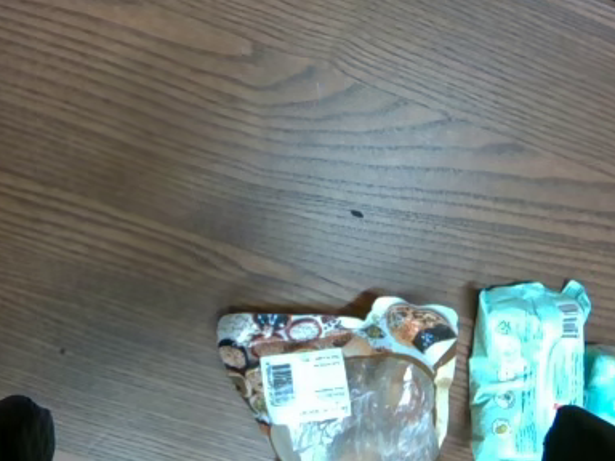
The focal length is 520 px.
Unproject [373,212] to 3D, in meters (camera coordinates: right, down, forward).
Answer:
(0.042, -0.012, 0.337)

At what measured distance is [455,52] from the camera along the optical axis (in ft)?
1.096

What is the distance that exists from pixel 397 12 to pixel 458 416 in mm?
271

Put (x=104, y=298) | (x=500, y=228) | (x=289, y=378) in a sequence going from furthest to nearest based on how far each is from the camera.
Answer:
(x=500, y=228), (x=104, y=298), (x=289, y=378)

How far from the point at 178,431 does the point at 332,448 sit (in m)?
0.104

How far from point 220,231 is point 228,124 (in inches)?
2.62

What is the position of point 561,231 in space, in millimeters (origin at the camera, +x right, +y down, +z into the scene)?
(171, 1, 354)

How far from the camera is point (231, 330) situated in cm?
30.9

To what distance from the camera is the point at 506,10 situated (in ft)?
1.101

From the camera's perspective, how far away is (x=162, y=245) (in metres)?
0.323

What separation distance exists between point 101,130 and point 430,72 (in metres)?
0.207

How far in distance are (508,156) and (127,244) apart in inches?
9.89

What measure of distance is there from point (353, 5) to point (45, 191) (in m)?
0.220

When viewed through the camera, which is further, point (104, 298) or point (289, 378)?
point (104, 298)

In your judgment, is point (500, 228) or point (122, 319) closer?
point (122, 319)

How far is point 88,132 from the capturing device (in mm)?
312

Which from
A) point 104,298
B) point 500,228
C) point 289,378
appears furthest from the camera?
point 500,228

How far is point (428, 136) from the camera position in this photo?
0.337 meters

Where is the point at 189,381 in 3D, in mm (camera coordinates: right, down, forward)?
(-77, 98, 333)

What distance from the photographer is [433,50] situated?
0.332 m

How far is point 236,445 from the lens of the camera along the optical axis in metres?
0.341

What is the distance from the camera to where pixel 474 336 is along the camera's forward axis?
345 mm

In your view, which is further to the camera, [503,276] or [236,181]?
[503,276]
